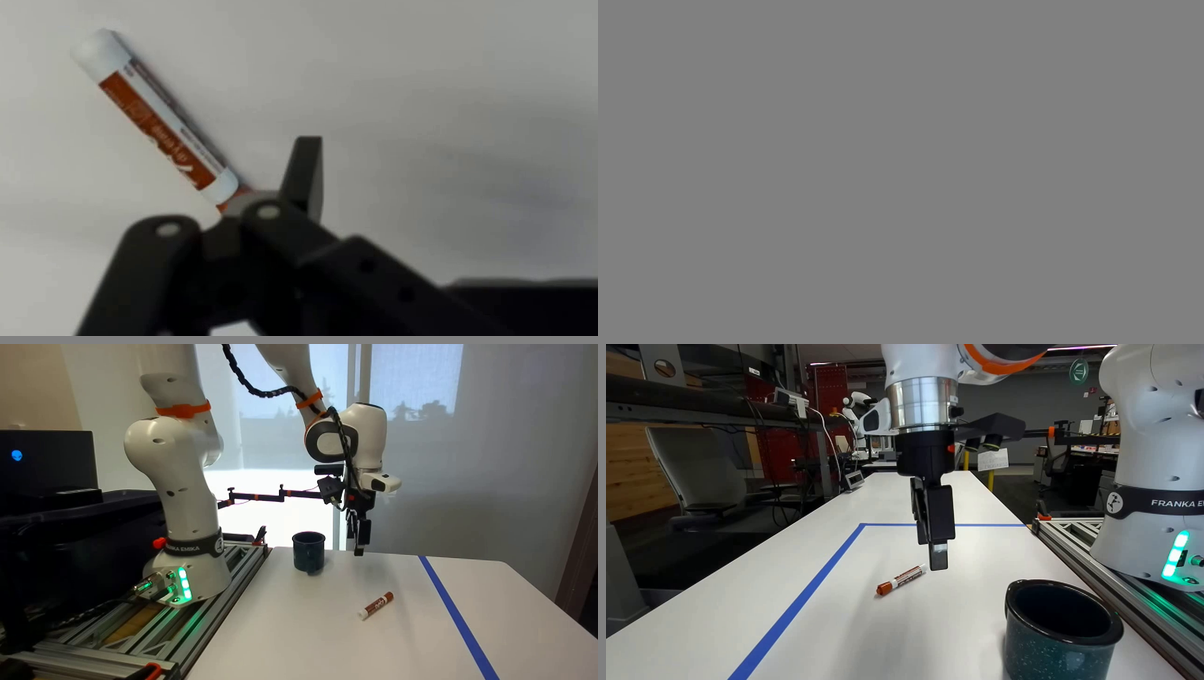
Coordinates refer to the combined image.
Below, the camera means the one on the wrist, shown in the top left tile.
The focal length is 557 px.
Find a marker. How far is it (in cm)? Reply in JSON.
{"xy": [160, 118], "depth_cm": 24.9}
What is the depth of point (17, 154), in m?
0.259
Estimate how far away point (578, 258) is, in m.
0.304
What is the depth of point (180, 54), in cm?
25.1
